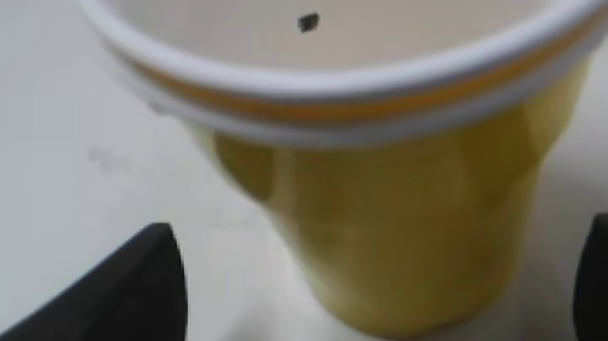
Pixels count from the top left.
the cup near (387,205) relative to gripper = 0.000 metres right, 0.032 metres up, 0.029 metres back
